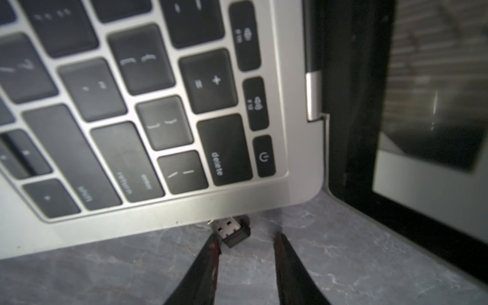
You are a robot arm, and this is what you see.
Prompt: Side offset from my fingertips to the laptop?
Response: 0.9 inches left

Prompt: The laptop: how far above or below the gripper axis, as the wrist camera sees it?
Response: 2.8 inches up

